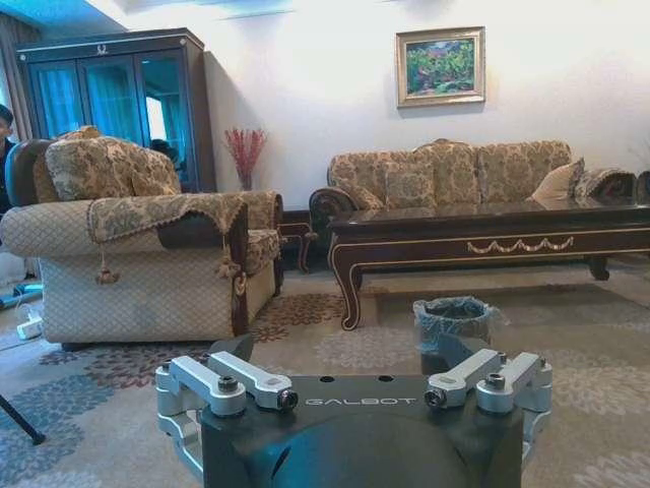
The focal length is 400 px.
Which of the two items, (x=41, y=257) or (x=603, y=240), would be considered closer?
(x=41, y=257)

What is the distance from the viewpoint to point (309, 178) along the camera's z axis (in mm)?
3892

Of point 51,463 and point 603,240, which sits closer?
point 51,463

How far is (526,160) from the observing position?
3.383m

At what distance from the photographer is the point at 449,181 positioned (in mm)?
3471

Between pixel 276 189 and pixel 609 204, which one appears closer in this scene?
pixel 609 204

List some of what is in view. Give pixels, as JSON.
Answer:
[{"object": "dark glass-fronted cabinet", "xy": [113, 103]}]

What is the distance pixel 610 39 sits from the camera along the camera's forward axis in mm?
3483

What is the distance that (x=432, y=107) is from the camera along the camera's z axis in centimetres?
371.0

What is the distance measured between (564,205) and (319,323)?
4.330 feet

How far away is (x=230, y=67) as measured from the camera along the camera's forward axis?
3.798 metres

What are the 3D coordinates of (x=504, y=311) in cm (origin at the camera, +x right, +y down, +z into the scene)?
(88.8, 31.0, 200.3)

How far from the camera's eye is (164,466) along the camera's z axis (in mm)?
1009

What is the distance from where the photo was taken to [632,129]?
11.753 ft

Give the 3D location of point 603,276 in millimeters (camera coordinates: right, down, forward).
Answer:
(1710, 162, 2458)

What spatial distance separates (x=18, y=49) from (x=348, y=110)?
297.5 cm

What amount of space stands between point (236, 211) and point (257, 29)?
285.7cm

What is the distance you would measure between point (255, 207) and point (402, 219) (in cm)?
102.7
